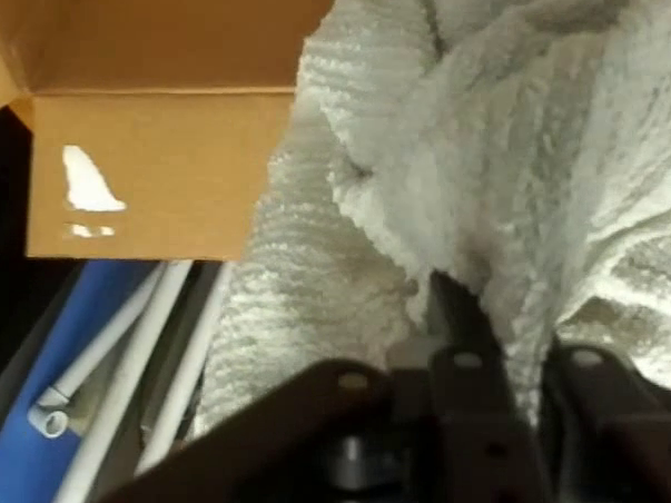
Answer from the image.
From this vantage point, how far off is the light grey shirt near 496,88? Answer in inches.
The depth of the light grey shirt near 496,88 is 6.1 inches.

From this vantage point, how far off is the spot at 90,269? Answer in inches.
The depth of the spot at 90,269 is 55.7 inches.

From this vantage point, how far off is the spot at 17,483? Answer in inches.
The depth of the spot at 17,483 is 50.6 inches.

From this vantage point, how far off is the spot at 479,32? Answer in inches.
The depth of the spot at 479,32 is 6.5 inches.

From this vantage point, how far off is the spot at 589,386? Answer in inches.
The depth of the spot at 589,386 is 4.8 inches.

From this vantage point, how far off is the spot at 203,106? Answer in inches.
The depth of the spot at 203,106 is 20.1 inches.

